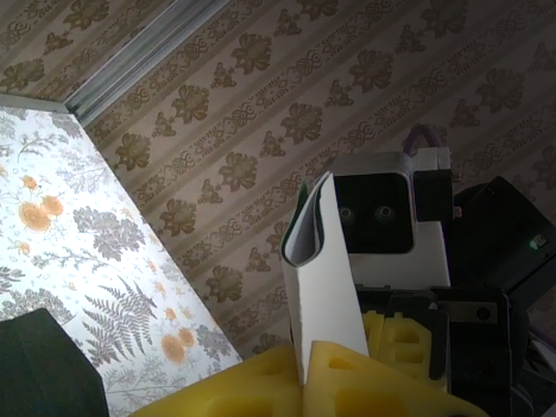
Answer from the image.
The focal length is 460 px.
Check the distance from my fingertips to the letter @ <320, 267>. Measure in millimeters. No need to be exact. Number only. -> 20
